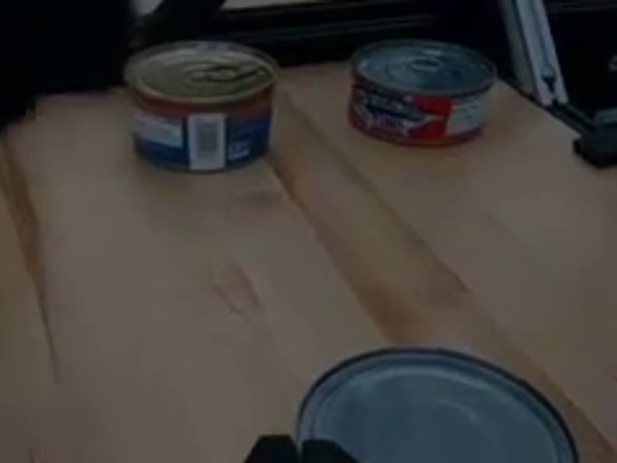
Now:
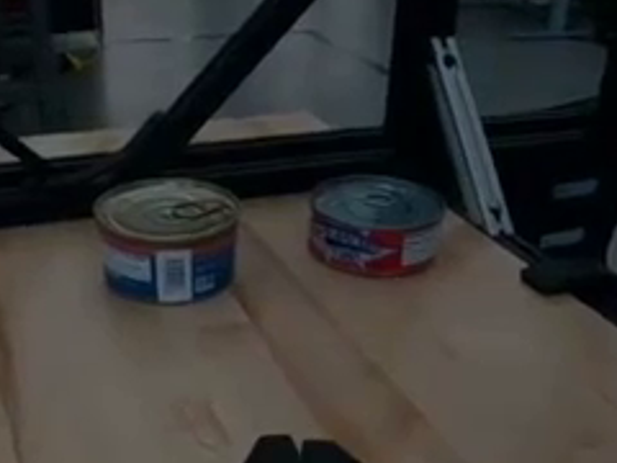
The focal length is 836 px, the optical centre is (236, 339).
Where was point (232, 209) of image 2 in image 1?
[269, 71]
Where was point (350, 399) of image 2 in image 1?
[389, 268]
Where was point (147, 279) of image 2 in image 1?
[178, 144]
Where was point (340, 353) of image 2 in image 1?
[379, 223]
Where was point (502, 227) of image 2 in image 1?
[555, 96]
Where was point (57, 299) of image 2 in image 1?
[86, 167]
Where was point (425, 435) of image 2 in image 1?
[466, 305]
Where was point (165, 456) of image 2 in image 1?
[196, 322]
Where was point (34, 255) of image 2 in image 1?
[62, 124]
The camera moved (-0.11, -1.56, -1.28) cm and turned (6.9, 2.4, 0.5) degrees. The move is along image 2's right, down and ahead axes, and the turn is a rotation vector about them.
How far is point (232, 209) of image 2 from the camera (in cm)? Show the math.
Same point in image 1: (269, 71)
Lens distortion: small
Corrected for the turn = (269, 71) rotated by (-6.9, -2.4, -0.5) degrees = (232, 178)
Shift in y = 178 - 209 = -31 px
Pixels from centre = 178 - 339 = -161 px
Depth = (focal length × move down - pixels from centre × move ahead) / shift = (836 × (-1.56) - (-161) × (-1.28)) / (-31) = (-1304.16 - 206.08) / (-31) = -1510.24 / (-31) = 48.7 cm
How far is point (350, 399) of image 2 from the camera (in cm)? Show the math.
Same point in image 1: (389, 268)
Lens distortion: small
Corrected for the turn = (389, 268) rotated by (-6.9, -2.4, -0.5) degrees = (352, 368)
Shift in y = 368 - 399 = -31 px
Pixels from centre = 368 - 339 = 29 px
Depth = (focal length × move down - pixels from centre × move ahead) / shift = (836 × (-1.56) - 29 × (-1.28)) / (-31) = (-1304.16 - (-37.12)) / (-31) = -1267.04 / (-31) = 40.9 cm
